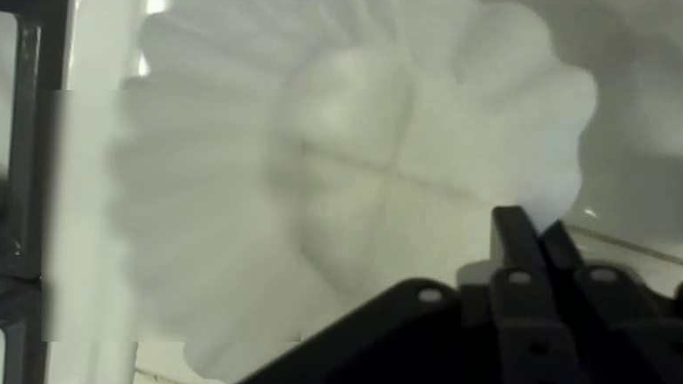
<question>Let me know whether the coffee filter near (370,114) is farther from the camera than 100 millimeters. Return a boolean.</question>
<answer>True</answer>
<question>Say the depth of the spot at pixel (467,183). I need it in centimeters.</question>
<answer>About 21.5 centimeters from the camera.</answer>
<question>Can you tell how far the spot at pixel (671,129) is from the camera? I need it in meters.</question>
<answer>Estimated at 0.194 meters.</answer>
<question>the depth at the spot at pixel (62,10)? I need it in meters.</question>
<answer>The depth is 0.238 meters.</answer>
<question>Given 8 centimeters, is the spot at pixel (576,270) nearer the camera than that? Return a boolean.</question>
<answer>False</answer>
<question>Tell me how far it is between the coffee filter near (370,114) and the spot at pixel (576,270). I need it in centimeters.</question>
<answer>About 10.3 centimeters.</answer>
